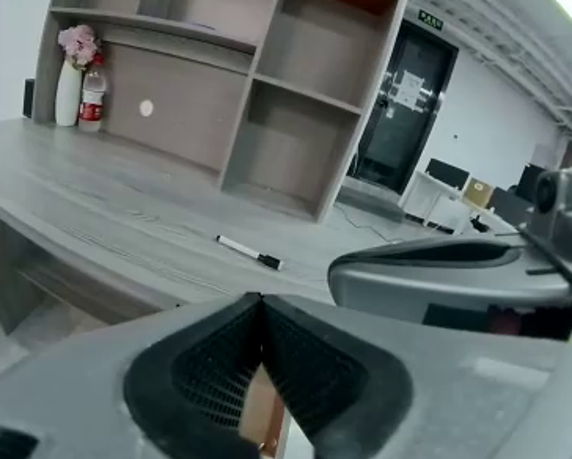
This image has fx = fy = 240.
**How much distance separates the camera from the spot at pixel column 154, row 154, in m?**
0.563 m.

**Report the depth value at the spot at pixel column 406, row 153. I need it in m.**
3.324 m.

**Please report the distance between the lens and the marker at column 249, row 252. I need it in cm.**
37.5 cm.

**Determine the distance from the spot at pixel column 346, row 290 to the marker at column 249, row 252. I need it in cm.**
27.7 cm.

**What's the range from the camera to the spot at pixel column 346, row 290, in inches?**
4.4 in.

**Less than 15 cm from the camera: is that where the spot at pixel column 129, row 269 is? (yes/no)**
No.

